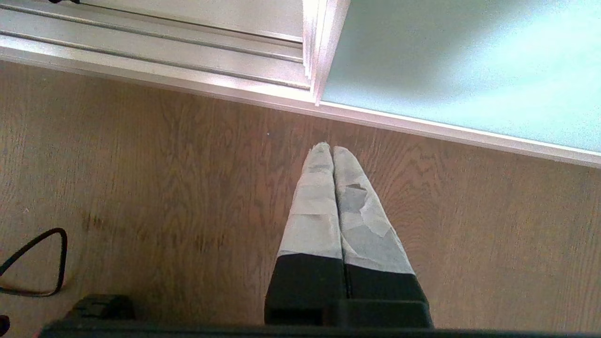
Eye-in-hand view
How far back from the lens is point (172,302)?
Around 54.5 cm
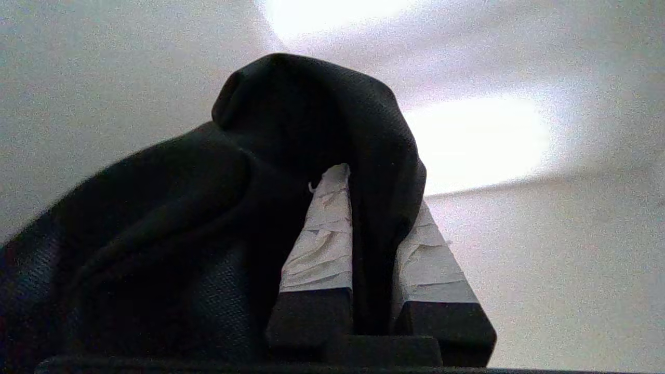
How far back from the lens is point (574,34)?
Around 36.8 cm
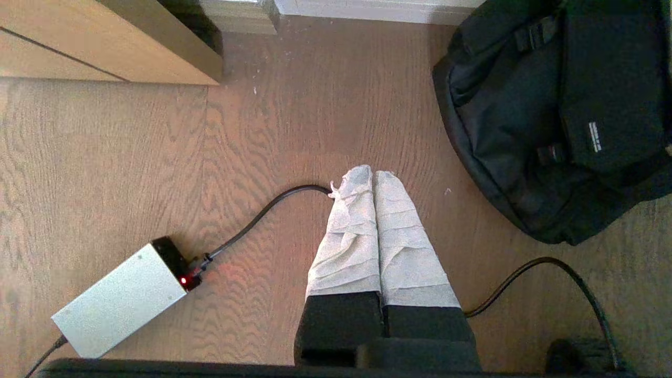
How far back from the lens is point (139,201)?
Around 56.1 cm
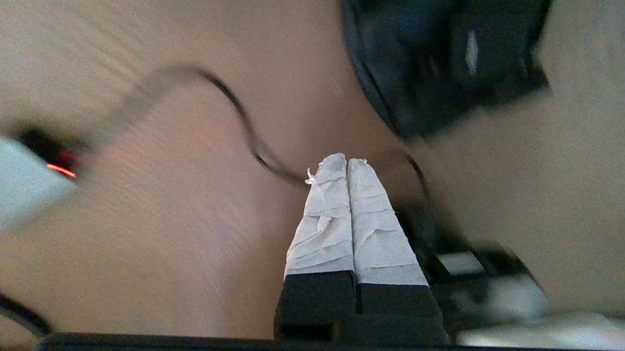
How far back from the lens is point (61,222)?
Around 53.2 cm
